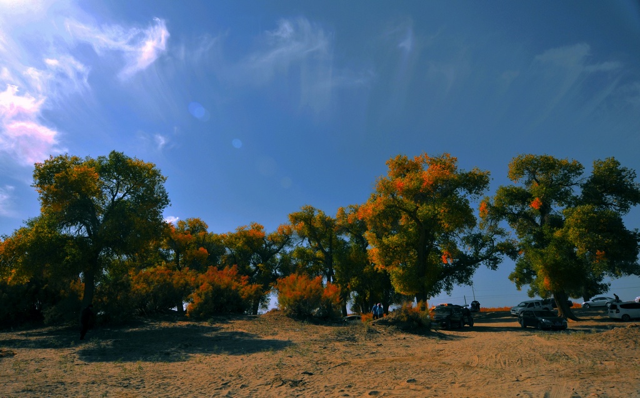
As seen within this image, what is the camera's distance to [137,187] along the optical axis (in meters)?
22.4

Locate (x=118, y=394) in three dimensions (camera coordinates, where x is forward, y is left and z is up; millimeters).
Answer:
(8172, 4465, -4334)

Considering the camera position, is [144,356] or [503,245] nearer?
[144,356]

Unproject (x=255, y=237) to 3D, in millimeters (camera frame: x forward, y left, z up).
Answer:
(49469, 8675, -5113)

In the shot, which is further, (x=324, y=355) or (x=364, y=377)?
(x=324, y=355)

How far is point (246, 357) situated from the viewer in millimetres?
12180

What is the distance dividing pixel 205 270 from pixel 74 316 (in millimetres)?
21728

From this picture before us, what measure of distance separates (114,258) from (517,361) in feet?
69.5

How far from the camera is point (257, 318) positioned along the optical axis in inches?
895

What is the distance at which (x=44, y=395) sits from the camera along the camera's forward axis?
7.86 metres

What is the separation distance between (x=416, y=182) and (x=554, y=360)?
15862mm

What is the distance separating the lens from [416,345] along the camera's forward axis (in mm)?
15453

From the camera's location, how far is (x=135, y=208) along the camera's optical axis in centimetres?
2122

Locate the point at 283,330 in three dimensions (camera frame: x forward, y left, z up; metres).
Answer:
(18.52, 1.84, -6.62)

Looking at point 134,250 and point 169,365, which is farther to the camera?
point 134,250

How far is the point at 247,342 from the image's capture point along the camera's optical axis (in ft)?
49.2

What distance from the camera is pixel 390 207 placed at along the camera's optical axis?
2633cm

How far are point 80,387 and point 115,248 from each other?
43.4ft

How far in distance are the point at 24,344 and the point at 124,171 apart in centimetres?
1015

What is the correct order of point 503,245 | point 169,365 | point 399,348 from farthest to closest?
1. point 503,245
2. point 399,348
3. point 169,365

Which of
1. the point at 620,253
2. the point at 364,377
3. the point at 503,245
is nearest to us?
the point at 364,377

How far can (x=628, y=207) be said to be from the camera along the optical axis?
26.1 metres

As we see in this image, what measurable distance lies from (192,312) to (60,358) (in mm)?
10547
